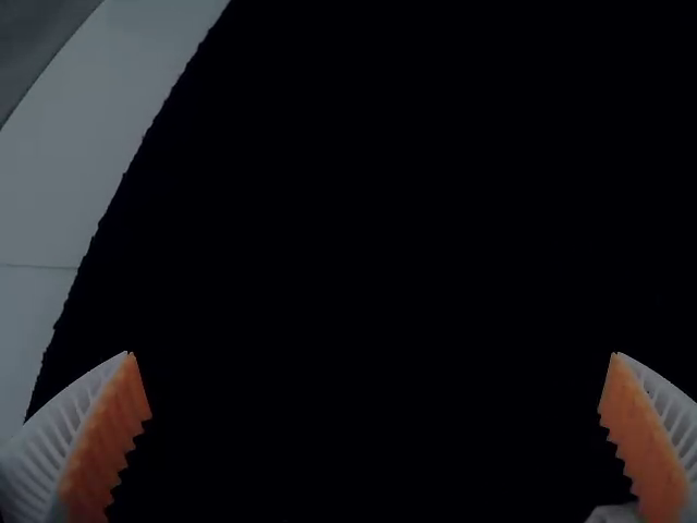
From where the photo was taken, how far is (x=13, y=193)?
0.377 metres

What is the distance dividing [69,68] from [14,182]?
166 mm

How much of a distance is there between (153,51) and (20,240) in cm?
22.7

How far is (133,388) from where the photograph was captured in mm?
120

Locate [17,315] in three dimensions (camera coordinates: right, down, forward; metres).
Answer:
(-0.225, 0.027, 0.306)

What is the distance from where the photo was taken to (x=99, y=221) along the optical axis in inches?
13.25

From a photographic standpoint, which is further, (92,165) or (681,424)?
(92,165)

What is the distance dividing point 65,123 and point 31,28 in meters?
2.733

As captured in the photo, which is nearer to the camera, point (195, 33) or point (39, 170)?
point (39, 170)

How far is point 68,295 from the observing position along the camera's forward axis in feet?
1.028

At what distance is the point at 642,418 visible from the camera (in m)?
0.105

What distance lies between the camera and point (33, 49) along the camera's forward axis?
2.181m

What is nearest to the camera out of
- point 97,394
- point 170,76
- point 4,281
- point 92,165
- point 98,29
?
point 97,394

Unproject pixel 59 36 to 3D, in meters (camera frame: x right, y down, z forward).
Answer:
(-1.506, -1.107, 2.208)

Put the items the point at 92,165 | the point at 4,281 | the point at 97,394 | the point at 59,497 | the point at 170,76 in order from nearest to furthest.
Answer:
the point at 59,497
the point at 97,394
the point at 4,281
the point at 92,165
the point at 170,76

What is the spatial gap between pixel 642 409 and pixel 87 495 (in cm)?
10.8

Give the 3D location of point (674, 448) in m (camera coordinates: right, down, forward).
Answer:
(0.054, 0.032, 0.092)

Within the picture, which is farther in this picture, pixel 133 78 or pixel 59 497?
pixel 133 78

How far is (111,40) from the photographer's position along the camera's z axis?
19.93 inches

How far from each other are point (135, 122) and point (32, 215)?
4.30 inches

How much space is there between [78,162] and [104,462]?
0.354 metres

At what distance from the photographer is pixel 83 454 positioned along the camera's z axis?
92mm

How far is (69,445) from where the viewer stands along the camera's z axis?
92 millimetres
